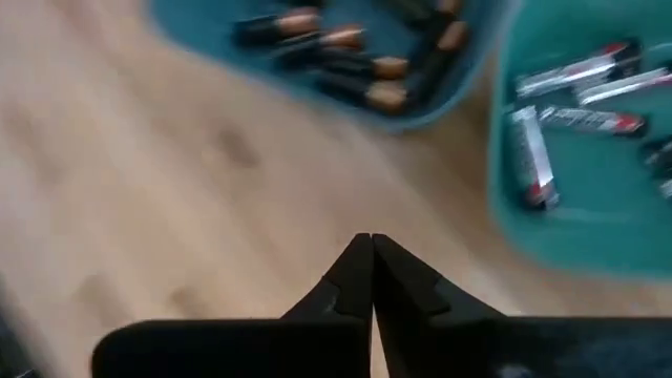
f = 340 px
The distance between the lens and pixel <57, 84> is 263 millimeters.
Seen from the camera, pixel <583, 163> lies at a depth of 164 millimeters.
Relative to the camera, pixel <286, 233> sits at a depth of 215 millimeters.
The z-distance from the camera to pixel <319, 197> is 207 millimeters.
In camera coordinates, pixel <23, 40> has a depth of 270 millimeters.
Pixel <316, 47> has a depth from the camera of 193 millimeters.
Along the camera's viewing axis, pixel <447, 90> is 179 millimeters out.
